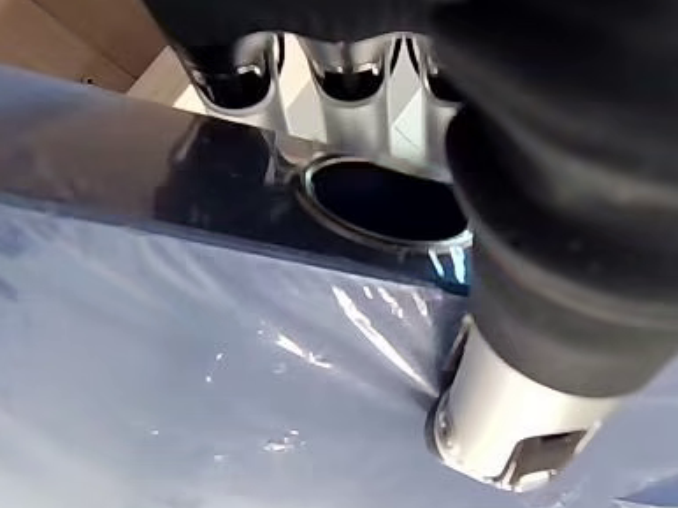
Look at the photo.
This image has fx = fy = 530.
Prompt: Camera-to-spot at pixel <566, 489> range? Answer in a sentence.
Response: The spot at pixel <566, 489> is at a depth of 11.3 cm.

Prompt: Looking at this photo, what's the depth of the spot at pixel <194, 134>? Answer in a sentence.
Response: In camera coordinates, the spot at pixel <194, 134> has a depth of 11.9 cm.

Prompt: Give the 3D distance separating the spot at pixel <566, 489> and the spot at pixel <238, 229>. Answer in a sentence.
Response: distance from the spot at pixel <566, 489> to the spot at pixel <238, 229> is roughly 9.1 cm

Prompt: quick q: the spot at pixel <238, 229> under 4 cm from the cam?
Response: No

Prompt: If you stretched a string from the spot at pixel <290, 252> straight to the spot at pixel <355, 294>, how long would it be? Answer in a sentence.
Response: As the crow flies, the spot at pixel <290, 252> to the spot at pixel <355, 294> is 1.3 cm.

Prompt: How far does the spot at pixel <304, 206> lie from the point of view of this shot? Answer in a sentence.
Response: In this image, the depth of the spot at pixel <304, 206> is roughly 10.4 cm.

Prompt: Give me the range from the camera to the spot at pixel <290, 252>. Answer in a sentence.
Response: The z-distance from the camera to the spot at pixel <290, 252> is 9.5 cm.

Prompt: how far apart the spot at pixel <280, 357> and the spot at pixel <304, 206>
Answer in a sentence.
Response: The estimated distance from the spot at pixel <304, 206> to the spot at pixel <280, 357> is 3.0 cm.

